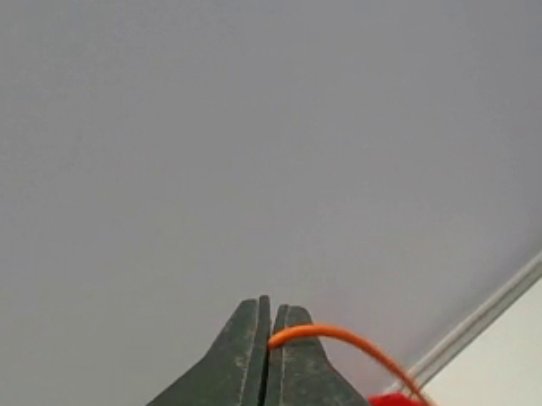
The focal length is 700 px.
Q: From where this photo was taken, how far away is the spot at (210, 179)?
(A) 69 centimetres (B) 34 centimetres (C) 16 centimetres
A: A
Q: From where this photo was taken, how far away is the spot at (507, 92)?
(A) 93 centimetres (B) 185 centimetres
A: A
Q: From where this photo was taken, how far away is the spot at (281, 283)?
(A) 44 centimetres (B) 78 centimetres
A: B
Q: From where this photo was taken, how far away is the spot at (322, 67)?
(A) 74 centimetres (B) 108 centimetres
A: A
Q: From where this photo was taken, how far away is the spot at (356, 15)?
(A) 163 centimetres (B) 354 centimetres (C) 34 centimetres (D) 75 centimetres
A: D
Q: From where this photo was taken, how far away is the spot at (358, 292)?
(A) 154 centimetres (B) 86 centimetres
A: B
